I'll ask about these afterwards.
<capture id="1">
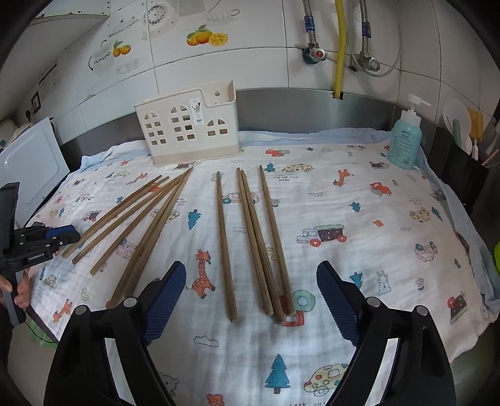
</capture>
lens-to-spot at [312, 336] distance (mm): 123
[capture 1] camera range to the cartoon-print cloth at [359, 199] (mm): 236
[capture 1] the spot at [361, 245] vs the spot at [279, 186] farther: spot at [279, 186]
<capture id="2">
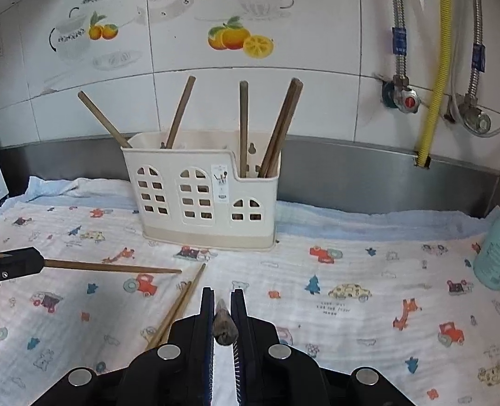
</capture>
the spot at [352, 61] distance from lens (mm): 373
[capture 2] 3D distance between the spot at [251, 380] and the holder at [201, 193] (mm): 282
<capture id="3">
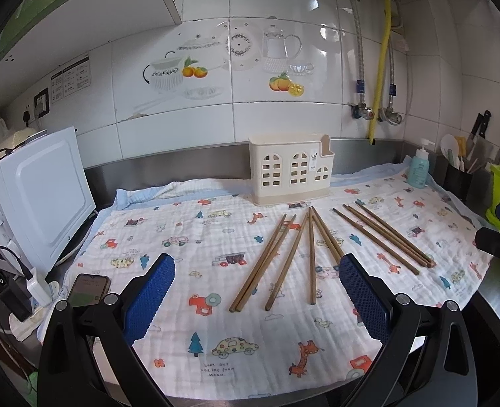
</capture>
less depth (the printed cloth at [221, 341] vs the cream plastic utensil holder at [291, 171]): printed cloth
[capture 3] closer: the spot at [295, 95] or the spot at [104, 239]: spot at [104, 239]
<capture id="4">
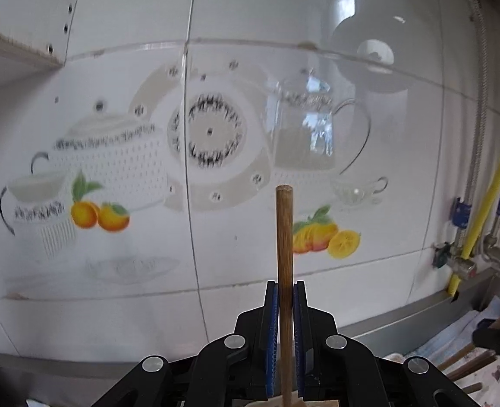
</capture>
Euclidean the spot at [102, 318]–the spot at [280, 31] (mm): 363
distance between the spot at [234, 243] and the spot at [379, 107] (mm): 221
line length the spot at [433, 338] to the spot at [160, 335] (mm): 505
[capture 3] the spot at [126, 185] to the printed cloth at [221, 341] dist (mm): 496
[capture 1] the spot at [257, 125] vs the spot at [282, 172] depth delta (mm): 134
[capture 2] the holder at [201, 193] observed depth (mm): 338
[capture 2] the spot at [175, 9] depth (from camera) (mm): 366
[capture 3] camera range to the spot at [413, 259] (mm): 264
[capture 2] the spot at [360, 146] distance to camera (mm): 416
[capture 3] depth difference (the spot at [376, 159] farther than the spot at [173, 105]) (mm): 149
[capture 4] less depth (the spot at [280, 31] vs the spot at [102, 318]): spot at [280, 31]
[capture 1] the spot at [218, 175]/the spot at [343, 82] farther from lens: spot at [343, 82]
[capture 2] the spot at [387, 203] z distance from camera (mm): 445
